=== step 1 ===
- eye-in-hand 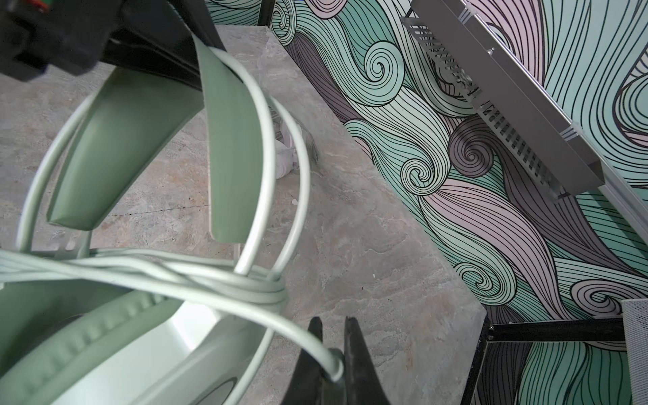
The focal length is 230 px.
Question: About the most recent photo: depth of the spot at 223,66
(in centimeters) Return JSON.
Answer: {"value_cm": 11.5}

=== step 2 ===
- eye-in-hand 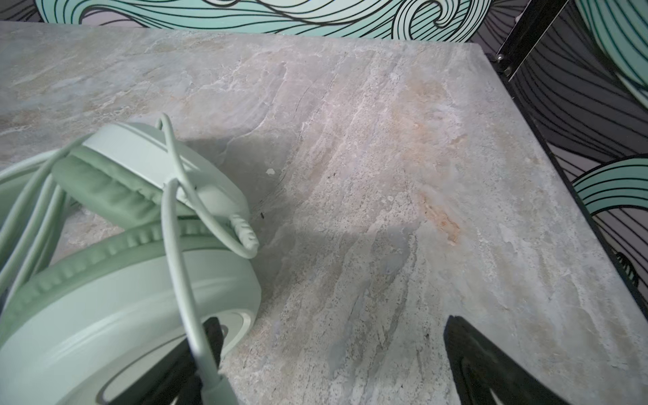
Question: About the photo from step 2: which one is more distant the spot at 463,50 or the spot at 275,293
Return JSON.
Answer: {"value": "spot at 463,50"}

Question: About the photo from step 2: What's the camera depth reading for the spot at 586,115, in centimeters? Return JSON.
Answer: {"value_cm": 29.3}

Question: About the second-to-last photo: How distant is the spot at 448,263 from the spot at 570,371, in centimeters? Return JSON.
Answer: {"value_cm": 30.5}

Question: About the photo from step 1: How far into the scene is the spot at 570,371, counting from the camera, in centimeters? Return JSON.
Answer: {"value_cm": 48.8}

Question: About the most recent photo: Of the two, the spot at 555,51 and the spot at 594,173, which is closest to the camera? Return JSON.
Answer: {"value": "spot at 594,173"}

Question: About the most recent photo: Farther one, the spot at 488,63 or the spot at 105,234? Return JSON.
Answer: {"value": "spot at 488,63"}

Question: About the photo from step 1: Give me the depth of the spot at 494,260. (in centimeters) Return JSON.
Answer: {"value_cm": 62.2}

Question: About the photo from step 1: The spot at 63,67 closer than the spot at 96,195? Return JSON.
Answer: {"value": true}

